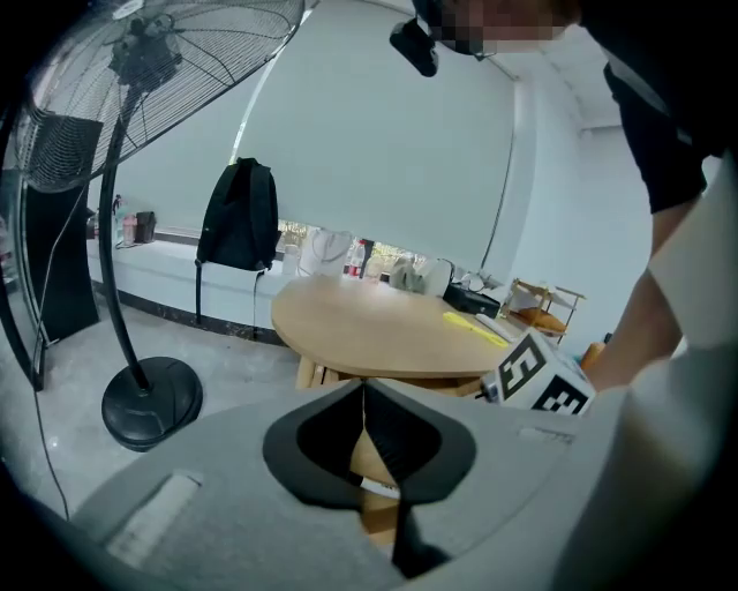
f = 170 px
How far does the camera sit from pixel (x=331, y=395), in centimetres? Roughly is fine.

Roughly 8 cm.

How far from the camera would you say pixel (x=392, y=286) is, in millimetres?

The depth is 970 mm.

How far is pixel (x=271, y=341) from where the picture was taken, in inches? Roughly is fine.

Roughly 33 in.

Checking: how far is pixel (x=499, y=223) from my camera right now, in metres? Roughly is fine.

1.09 m.

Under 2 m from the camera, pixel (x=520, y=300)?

yep

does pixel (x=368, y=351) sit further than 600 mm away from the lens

nope

